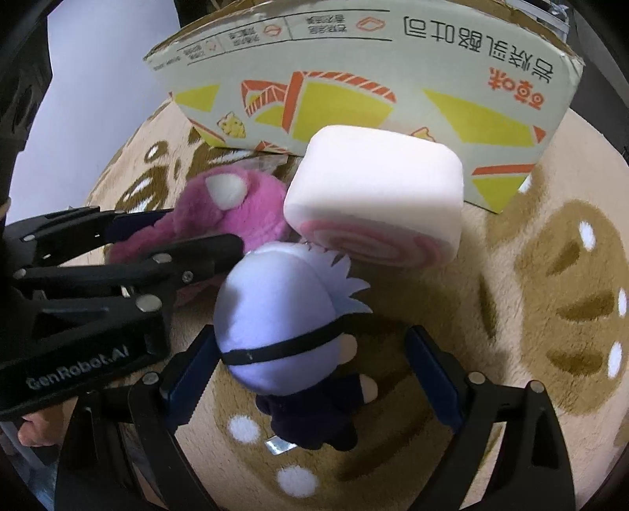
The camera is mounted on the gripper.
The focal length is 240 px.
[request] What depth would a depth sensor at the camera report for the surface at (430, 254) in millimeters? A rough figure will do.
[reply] 91
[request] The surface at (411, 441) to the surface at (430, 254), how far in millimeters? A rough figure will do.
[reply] 99
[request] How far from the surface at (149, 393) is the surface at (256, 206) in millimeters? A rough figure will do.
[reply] 91
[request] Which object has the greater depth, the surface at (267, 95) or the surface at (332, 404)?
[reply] surface at (267, 95)
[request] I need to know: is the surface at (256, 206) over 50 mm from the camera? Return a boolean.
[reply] true
